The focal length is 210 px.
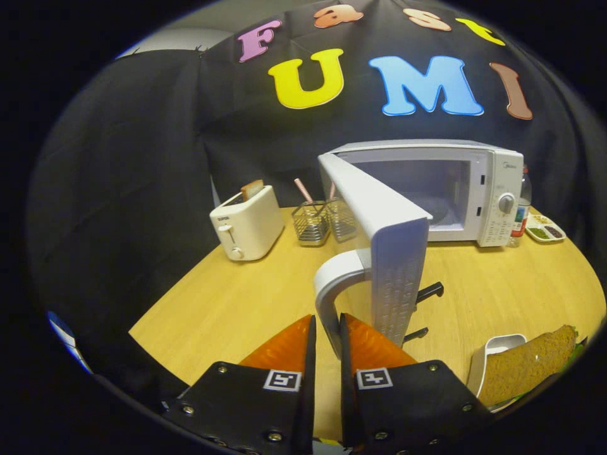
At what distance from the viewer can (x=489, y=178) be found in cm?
25.5

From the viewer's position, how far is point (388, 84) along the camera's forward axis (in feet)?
1.587

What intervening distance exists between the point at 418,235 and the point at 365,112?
680 millimetres

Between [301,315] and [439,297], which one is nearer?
[439,297]

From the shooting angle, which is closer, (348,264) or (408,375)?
(408,375)

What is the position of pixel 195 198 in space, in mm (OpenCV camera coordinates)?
(-522, -161, 896)

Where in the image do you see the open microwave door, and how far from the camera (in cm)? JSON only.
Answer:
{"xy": [389, 240], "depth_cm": 8.7}

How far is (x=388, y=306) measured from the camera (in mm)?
109

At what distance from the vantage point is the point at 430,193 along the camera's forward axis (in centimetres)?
48.6

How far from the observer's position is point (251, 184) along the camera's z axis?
55.0 centimetres

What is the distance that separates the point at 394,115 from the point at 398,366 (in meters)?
0.733

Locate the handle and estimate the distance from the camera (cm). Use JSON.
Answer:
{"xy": [332, 284], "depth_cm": 11.4}

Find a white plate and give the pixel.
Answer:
[496,347]

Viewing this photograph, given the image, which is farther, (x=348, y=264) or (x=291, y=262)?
(x=291, y=262)

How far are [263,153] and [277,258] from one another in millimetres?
518

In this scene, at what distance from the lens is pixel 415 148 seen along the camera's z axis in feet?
0.976

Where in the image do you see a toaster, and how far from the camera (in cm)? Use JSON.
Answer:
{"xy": [248, 222], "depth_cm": 48.8}

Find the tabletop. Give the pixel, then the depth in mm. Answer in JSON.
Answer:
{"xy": [234, 303], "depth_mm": 401}

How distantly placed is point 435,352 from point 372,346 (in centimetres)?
20.7

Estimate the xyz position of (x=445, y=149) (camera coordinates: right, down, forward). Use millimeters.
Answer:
(242, -163, 276)

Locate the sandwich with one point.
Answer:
(528,364)

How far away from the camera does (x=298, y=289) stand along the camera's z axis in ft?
1.294

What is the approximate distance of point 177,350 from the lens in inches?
11.56
